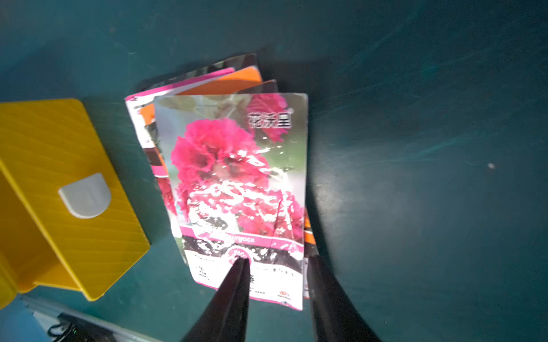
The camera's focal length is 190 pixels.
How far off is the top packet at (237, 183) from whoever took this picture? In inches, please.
That's 5.6 in.
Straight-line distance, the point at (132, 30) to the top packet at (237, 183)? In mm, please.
Around 142 mm.
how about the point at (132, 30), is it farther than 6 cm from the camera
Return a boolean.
true
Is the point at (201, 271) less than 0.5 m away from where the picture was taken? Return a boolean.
true
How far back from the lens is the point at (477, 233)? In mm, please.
123 mm from the camera.
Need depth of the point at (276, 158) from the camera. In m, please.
Maybe 0.127 m.
